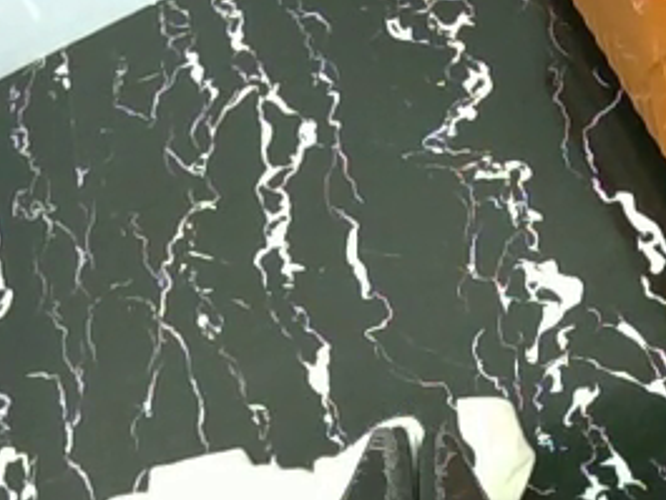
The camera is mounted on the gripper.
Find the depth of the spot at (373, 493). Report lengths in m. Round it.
I'd estimate 0.11 meters.
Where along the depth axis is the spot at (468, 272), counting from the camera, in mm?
Looks like 503 millimeters.
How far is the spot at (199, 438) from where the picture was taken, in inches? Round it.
Roughly 20 inches from the viewpoint.
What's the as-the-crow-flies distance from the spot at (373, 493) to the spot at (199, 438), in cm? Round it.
41 centimeters or so.
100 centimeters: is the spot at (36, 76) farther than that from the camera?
nope
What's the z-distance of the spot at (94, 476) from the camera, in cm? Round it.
53 centimeters.
